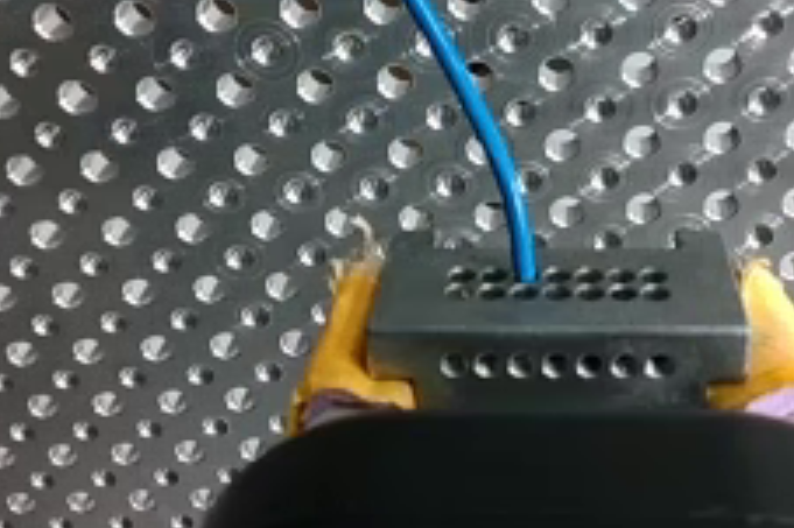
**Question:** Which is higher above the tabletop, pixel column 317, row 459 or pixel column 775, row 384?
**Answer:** Pixel column 317, row 459

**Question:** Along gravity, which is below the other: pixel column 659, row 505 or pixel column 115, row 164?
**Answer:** Pixel column 115, row 164

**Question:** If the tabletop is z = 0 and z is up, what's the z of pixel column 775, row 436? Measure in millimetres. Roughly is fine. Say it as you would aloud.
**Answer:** One hundred seventy-two millimetres

